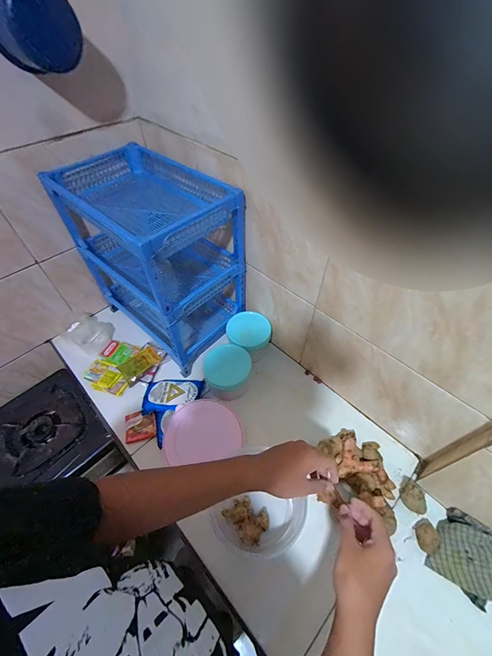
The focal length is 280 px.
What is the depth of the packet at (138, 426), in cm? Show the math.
Edges: (140, 411), (140, 442)
Actual size ~ 8.0 cm
Size in the image = 442 - 411 = 31 px
Distance from the camera = focal length * actual size / size in the image = 280 * 8.0 / 31 = 72.3 cm
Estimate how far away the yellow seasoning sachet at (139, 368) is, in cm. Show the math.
Edges: (123, 378), (159, 352)
Actual size ~ 12.9 cm
Size in the image = sqrt((159 - 123)**2 + (378 - 352)**2) = 44 px
Distance from the camera = focal length * actual size / size in the image = 280 * 12.9 / 44 = 82.1 cm
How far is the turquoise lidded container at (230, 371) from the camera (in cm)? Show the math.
Edges: (226, 343), (226, 400)
Actual size ~ 15.8 cm
Size in the image = 400 - 343 = 57 px
Distance from the camera = focal length * actual size / size in the image = 280 * 15.8 / 57 = 77.6 cm
